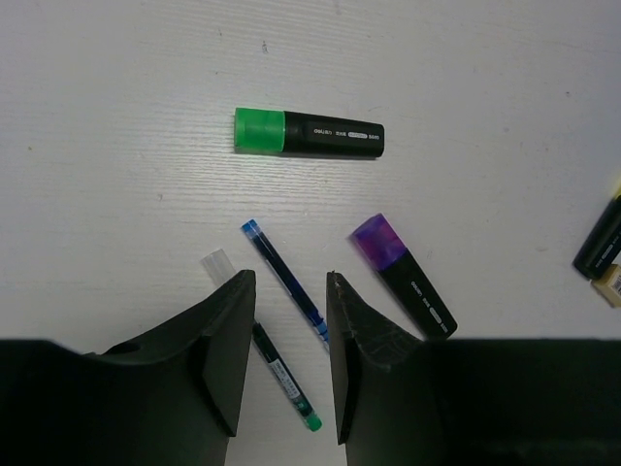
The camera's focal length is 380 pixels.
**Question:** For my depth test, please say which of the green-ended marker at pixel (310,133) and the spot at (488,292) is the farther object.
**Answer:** spot at (488,292)

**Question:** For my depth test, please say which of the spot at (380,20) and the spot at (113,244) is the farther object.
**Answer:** spot at (380,20)

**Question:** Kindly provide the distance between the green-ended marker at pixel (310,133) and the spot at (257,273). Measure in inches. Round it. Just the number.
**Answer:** 4

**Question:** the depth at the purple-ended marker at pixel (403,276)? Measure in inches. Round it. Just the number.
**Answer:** 11

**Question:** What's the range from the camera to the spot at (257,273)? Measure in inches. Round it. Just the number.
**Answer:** 10

